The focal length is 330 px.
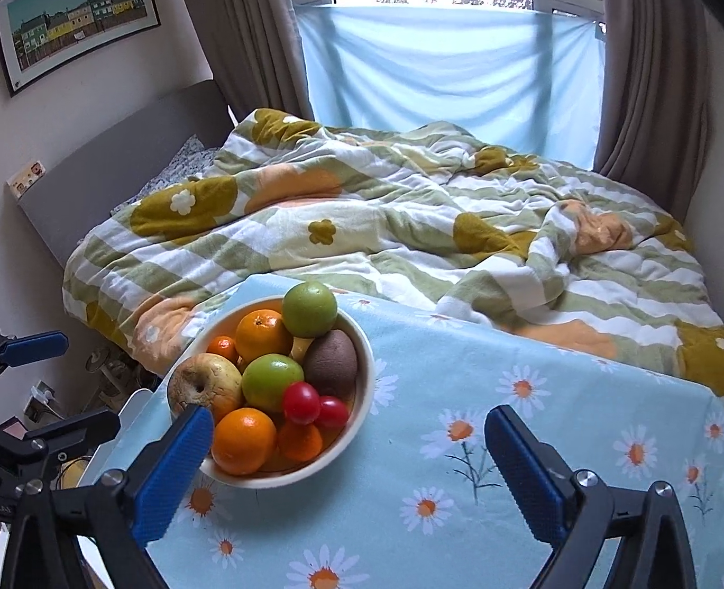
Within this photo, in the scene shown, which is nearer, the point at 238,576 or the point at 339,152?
the point at 238,576

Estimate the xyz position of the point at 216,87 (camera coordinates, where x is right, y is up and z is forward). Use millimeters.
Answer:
(-706, 1052, 1260)

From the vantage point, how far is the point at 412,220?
71.7 centimetres

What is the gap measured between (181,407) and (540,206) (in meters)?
0.881

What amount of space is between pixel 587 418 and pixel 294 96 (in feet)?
5.038

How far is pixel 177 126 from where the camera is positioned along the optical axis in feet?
3.715

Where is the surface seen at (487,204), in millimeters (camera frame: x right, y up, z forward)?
(342, 249, 814)

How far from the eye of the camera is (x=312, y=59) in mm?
1245

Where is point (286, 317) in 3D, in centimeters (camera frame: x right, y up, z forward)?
(-6.9, -2.1, 29.3)

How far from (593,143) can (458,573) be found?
5.113 feet

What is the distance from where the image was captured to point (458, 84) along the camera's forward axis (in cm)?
113.3

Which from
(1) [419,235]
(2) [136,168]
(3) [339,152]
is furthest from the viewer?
(2) [136,168]

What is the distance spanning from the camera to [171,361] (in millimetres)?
603

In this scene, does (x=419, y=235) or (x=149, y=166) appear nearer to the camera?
(x=419, y=235)

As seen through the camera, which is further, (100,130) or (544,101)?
(544,101)

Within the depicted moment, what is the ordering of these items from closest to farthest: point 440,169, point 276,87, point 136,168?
point 440,169 → point 136,168 → point 276,87

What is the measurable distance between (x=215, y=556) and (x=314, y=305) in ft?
0.815

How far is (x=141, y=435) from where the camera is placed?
0.880 ft

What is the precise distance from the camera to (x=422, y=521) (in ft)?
0.673

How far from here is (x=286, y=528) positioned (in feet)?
0.685

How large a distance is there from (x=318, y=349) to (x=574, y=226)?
0.679m

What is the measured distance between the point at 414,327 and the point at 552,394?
16.0 centimetres

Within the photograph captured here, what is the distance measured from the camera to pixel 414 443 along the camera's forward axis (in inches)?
9.98
